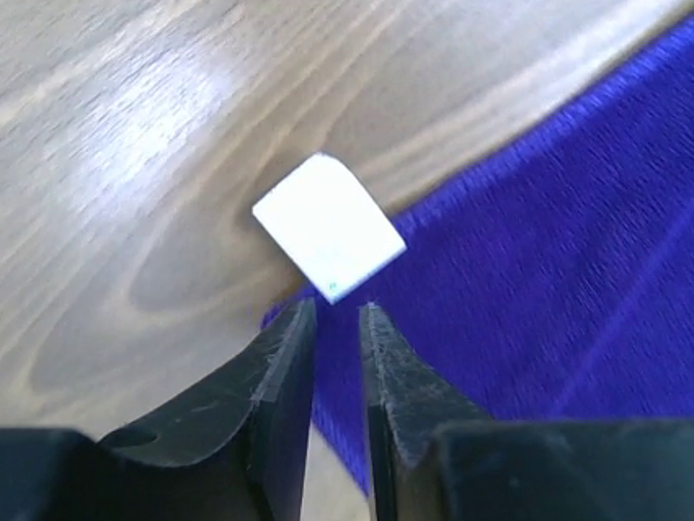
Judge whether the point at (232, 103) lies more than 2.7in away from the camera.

Yes

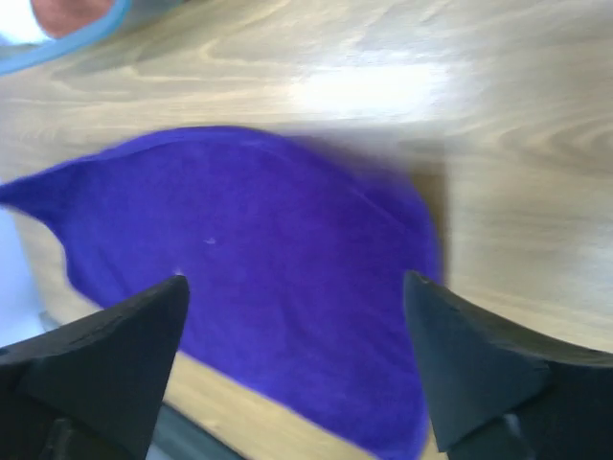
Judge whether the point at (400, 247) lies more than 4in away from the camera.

Yes

